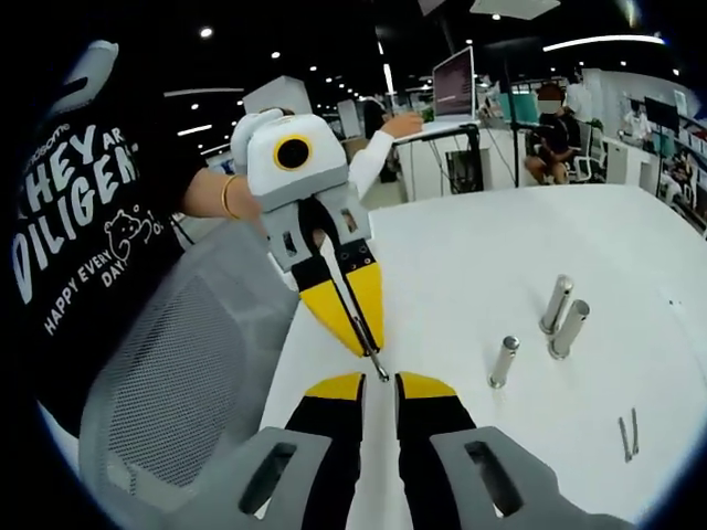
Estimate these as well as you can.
the depth at pixel (256, 265)?
1) 74 cm 2) 8 cm 3) 36 cm 4) 17 cm
3
Pixel (544, 377) vs pixel (276, 403), which is nearer the lens?
1) pixel (544, 377) 2) pixel (276, 403)
1
Is pixel (504, 247) more in the foreground than pixel (206, 314)?
1) No 2) Yes
1
how far pixel (206, 314) from pixel (403, 129)
1) 30 cm 2) 118 cm 3) 59 cm
3
is the camera less than 60 cm away from pixel (527, 279)
1) No 2) Yes
2
